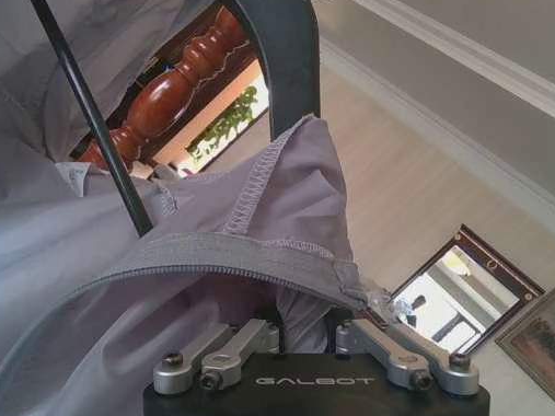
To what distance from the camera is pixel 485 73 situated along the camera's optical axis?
282.8 centimetres

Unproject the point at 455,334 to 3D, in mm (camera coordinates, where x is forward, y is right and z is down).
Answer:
(3184, 1343, 954)

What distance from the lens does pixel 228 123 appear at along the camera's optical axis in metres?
6.26

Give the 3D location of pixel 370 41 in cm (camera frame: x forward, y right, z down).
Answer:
(384.3, 83.1, -149.2)

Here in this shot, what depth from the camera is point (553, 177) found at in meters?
3.08

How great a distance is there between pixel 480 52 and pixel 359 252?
1.74m

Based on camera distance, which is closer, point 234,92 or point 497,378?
point 497,378

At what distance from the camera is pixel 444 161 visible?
12.412 ft

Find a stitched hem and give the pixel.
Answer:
(252, 253)

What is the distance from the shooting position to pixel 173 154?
5902 mm

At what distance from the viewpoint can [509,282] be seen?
3.17 metres

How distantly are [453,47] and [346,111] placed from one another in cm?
149.4

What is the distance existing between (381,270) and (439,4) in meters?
2.06

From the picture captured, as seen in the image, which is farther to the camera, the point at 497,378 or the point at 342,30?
the point at 342,30

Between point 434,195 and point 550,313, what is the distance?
1.26 meters

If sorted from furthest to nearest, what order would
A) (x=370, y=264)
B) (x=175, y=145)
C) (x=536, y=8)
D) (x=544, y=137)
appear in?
(x=175, y=145) → (x=370, y=264) → (x=544, y=137) → (x=536, y=8)

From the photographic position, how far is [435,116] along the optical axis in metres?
3.93

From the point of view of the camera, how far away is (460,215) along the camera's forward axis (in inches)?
140.06
